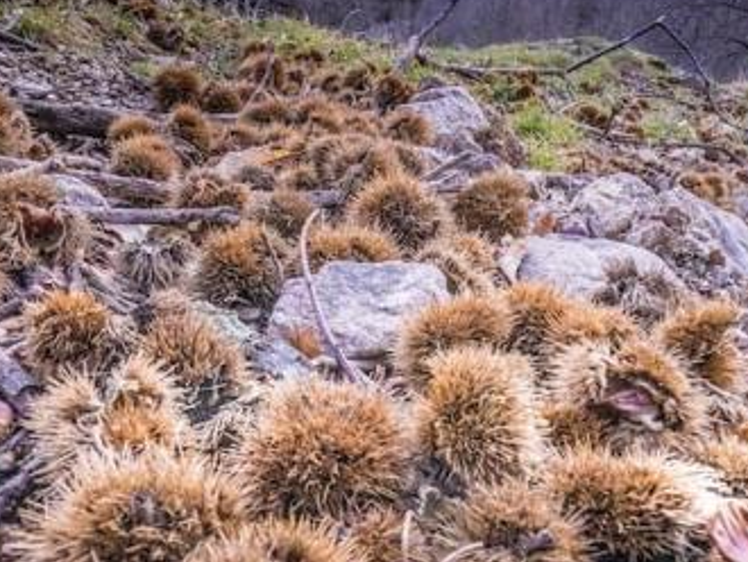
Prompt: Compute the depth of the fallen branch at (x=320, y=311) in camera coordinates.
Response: 42.9 centimetres

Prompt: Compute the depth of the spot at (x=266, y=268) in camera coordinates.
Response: 48.5 centimetres

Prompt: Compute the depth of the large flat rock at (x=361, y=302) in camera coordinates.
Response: 45.9 centimetres

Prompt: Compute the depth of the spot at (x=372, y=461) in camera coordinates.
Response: 32.1 centimetres

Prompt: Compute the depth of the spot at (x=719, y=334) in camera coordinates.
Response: 41.7 centimetres

